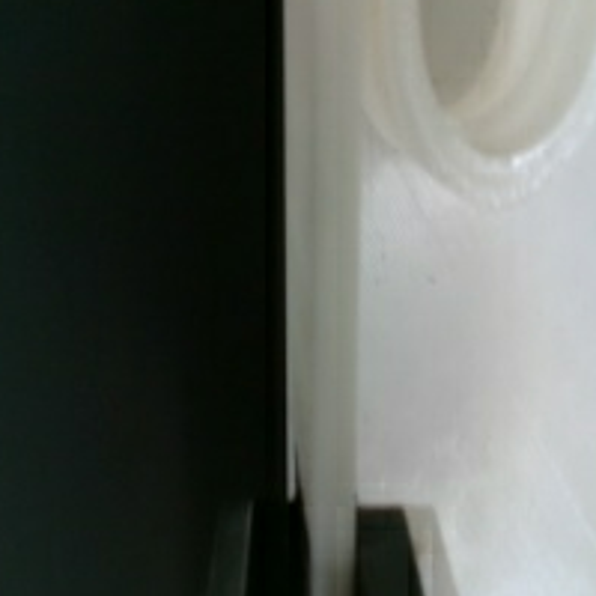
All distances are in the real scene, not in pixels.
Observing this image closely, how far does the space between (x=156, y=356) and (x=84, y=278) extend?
1.8 centimetres

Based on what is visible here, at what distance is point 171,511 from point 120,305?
3.1 cm

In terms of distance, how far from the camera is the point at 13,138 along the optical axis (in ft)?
0.31

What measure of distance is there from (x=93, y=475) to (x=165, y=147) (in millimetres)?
47

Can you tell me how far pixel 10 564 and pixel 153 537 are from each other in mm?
33

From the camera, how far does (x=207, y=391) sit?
10.9 centimetres

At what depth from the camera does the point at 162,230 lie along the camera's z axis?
10.2 cm

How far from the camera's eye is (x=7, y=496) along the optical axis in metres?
0.11

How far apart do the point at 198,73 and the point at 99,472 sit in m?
0.06

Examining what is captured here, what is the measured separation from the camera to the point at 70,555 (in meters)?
0.11

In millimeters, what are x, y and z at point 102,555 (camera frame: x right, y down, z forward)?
(-47, 35, 113)

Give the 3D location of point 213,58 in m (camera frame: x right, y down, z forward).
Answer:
(-0.018, -0.028, 0.097)

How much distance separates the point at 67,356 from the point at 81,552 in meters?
0.03

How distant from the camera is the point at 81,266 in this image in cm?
10.1

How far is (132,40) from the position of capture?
0.10 m

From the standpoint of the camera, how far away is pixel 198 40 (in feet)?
0.31

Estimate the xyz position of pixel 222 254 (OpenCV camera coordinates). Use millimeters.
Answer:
(-17, -5, 104)

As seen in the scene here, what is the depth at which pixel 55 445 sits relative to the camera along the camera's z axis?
10.7 cm
